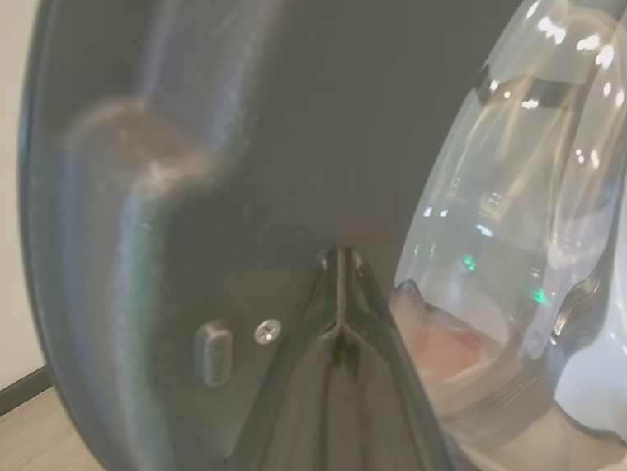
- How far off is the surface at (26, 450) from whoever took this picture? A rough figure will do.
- 0.67 metres.
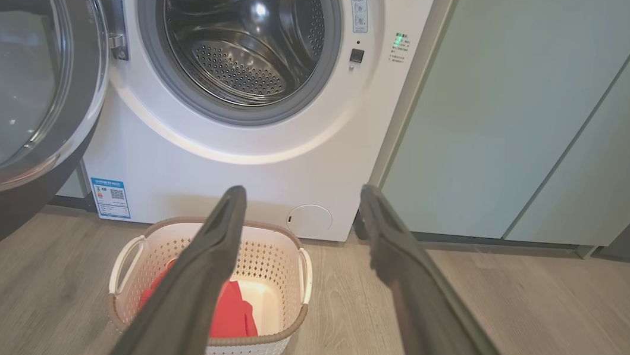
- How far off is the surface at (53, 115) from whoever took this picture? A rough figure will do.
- 0.36 metres.
